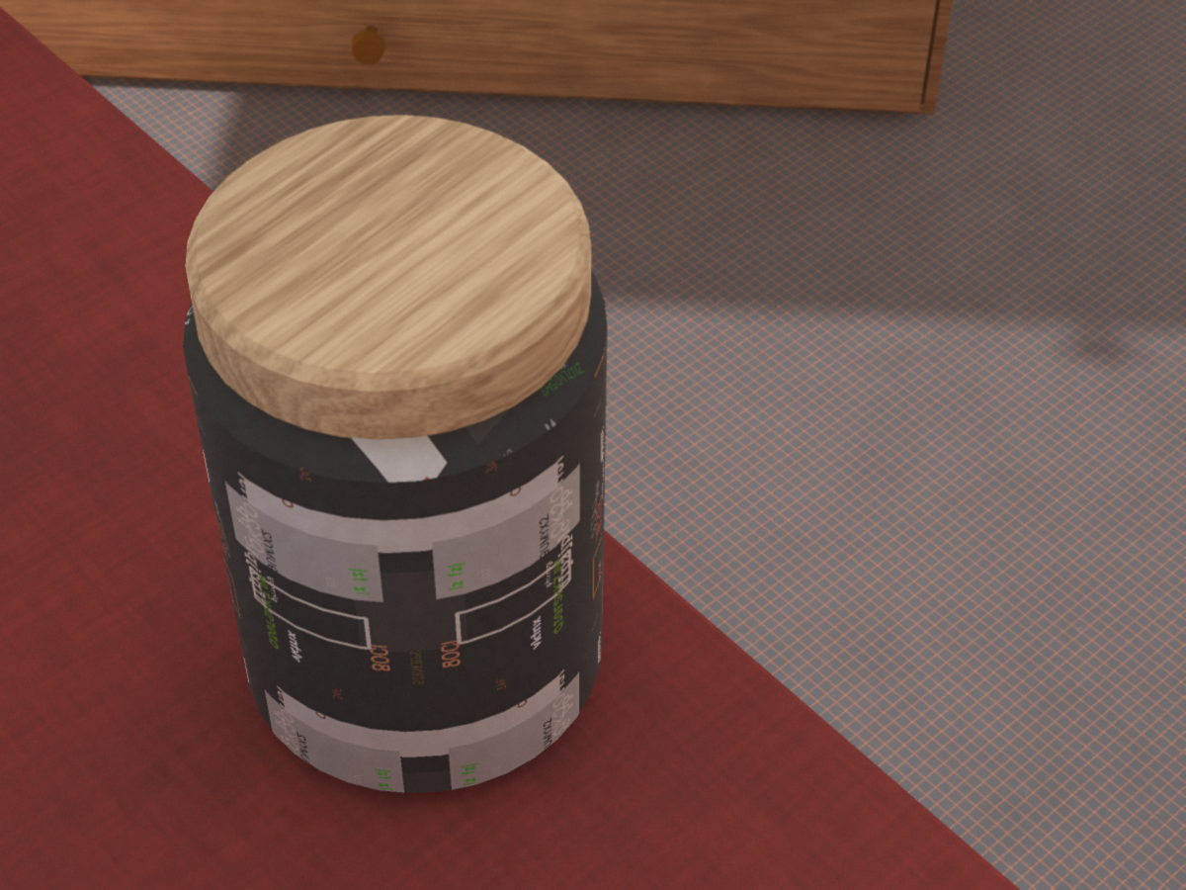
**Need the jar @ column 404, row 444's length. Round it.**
13 cm

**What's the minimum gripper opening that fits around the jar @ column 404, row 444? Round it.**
7 cm

